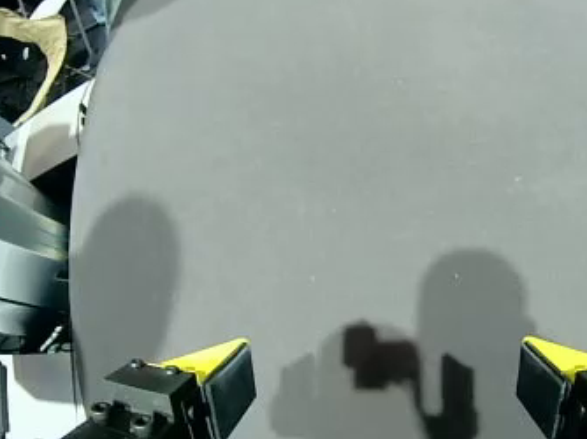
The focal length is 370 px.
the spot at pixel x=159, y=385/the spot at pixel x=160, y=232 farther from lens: the spot at pixel x=160, y=232
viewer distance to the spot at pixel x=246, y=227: 28.7 centimeters
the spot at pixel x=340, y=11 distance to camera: 33.3 centimeters
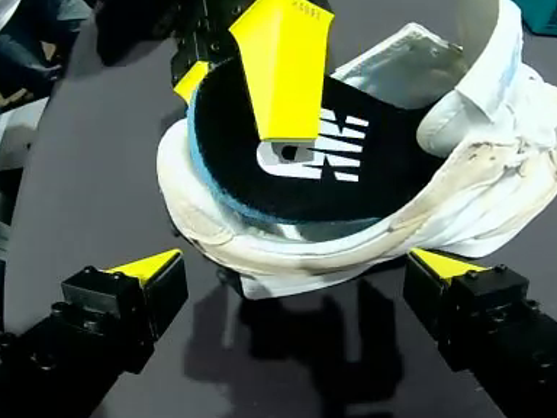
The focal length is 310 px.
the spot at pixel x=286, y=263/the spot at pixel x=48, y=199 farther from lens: the spot at pixel x=48, y=199
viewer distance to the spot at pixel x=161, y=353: 19.2 centimeters
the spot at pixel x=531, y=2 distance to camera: 20.6 centimeters
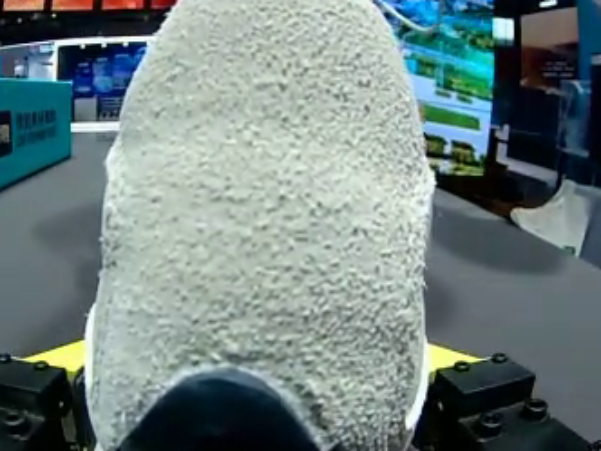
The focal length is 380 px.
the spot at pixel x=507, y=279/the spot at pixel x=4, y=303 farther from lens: the spot at pixel x=507, y=279
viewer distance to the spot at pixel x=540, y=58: 392.5 centimeters
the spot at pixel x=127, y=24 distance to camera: 441.8 centimeters
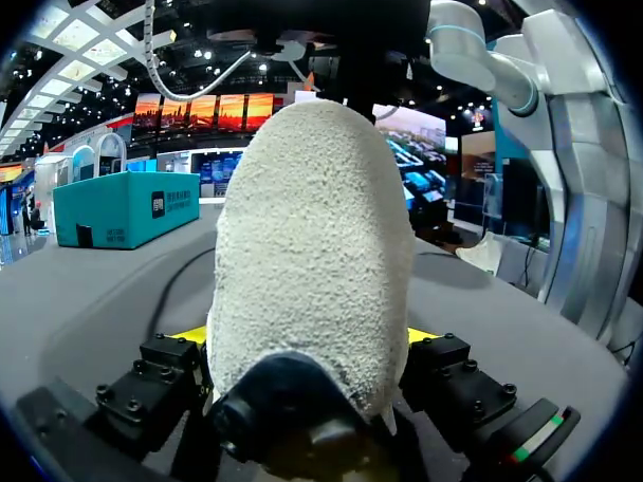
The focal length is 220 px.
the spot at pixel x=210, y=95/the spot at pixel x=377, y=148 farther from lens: the spot at pixel x=210, y=95
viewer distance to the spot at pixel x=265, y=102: 450.7 centimeters
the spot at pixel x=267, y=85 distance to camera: 431.4 centimeters
